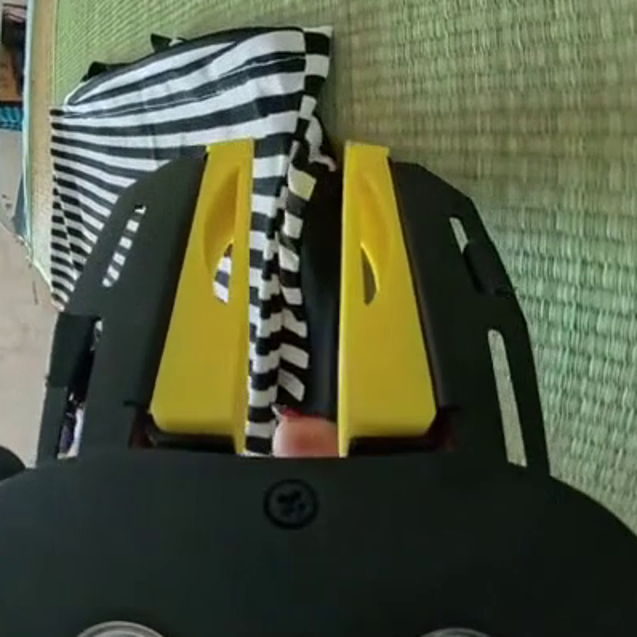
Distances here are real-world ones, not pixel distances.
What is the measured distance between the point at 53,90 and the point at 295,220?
0.585 m

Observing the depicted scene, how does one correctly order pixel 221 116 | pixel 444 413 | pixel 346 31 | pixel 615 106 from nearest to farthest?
1. pixel 444 413
2. pixel 615 106
3. pixel 346 31
4. pixel 221 116

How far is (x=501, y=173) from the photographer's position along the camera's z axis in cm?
12.4

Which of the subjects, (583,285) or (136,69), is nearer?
(583,285)

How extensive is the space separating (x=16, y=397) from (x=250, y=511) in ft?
11.075

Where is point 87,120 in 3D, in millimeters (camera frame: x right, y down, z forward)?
(-230, -181, 372)

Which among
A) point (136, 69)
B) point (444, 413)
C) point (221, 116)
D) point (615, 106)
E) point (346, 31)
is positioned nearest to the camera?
point (444, 413)

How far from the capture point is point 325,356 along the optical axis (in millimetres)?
182

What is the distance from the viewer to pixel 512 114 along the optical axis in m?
0.115

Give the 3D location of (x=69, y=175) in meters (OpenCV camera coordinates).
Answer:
(-0.287, -0.148, 0.446)

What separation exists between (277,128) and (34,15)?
82.0 centimetres

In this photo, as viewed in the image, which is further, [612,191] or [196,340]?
[612,191]

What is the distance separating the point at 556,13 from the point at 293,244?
0.395 ft

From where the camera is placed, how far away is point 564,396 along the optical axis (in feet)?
0.420

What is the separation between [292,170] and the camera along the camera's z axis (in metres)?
0.161

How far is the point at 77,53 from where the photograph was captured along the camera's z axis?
41.6 cm

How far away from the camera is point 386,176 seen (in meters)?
0.101

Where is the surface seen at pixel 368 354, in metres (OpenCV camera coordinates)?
(0.008, 0.006, 0.076)

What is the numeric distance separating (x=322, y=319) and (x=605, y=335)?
0.100 metres

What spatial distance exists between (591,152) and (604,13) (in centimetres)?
3.8

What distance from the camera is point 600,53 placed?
0.090 m

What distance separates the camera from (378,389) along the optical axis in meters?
0.073

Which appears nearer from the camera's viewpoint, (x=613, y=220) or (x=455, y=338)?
(x=455, y=338)
